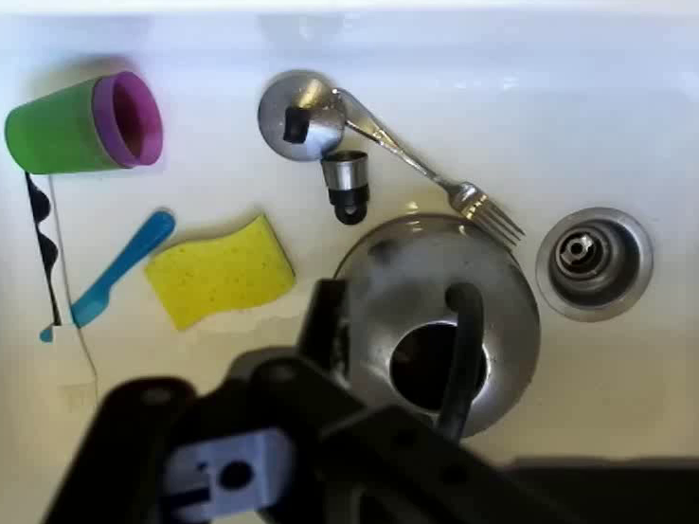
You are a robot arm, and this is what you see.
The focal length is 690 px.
Would the green cup at (58,132) make it through a 9 cm-wide passage?
=> yes
Can you tell how far the yellow sponge at (223,271) is from the camera in cm? Digits only.
=> 61.1
Say how far the fork at (413,159) is from the purple cup at (122,120). In cm, please. Digits only.
=> 24.0
If I drew a straight line from the steel kettle at (399,268) to the yellow sponge at (223,271), how long would it be in cm? Digits only.
=> 16.3
